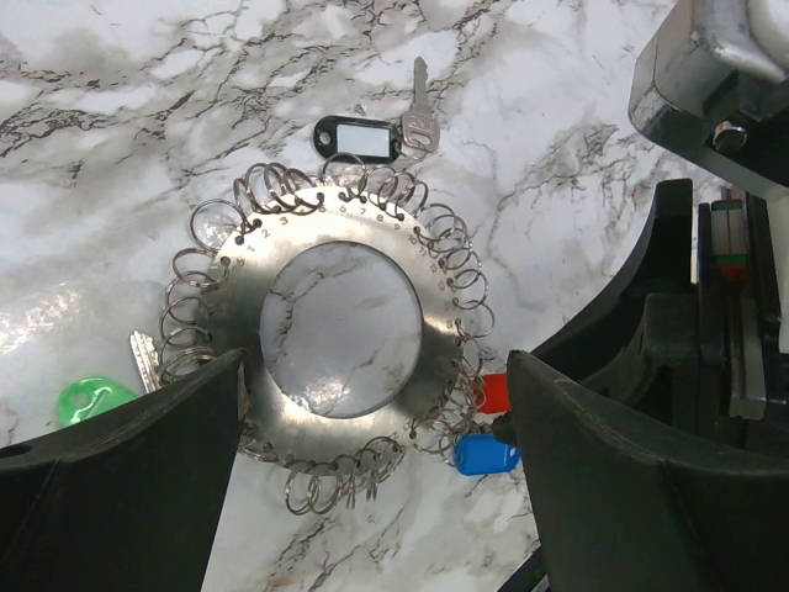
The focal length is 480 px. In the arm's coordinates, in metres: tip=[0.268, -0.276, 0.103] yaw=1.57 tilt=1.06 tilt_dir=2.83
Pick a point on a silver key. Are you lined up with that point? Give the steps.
Silver key: pixel (421, 126)
Where the gripper would land if it went straight down: (293, 360)
Gap right in the picture ~ 0.068 m
Gap up in the picture ~ 0.128 m
Picture right, in the arm's axes = (cos(yaw), sin(yaw)) = (cos(1.57), sin(1.57)) = (0.001, 1.000)
Picture up, in the arm's axes = (-sin(yaw), cos(yaw)) = (-1.000, 0.001)
Move = gap right * picture right + gap up * picture up = 0.068 * (0.001, 1.000) + 0.128 * (-1.000, 0.001) = (-0.128, 0.068) m
Goal = tip + move = (0.268, -0.276) + (-0.128, 0.068) = (0.140, -0.208) m
Distance to move = sqrt((-0.128)**2 + 0.068**2) = 0.145 m
Lined up (within 0.02 m)? 0.145 >= 0.02, so no
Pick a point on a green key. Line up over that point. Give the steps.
Green key: pixel (89, 397)
Where the gripper would land if it went straight down: (293, 360)
Gap right in the picture ~ -0.080 m
Gap up in the picture ~ -0.014 m
Picture right, in the arm's axes = (cos(yaw), sin(yaw)) = (cos(1.57), sin(1.57)) = (0.001, 1.000)
Picture up, in the arm's axes = (-sin(yaw), cos(yaw)) = (-1.000, 0.001)
Move = gap right * picture right + gap up * picture up = -0.080 * (0.001, 1.000) + (-0.014) * (-1.000, 0.001) = (0.014, -0.080) m
Goal = tip + move = (0.268, -0.276) + (0.014, -0.080) = (0.282, -0.356) m
Distance to move = sqrt(0.014**2 + (-0.080)**2) = 0.081 m
Lined up before moving (within 0.02 m)? 0.081 >= 0.02, so no
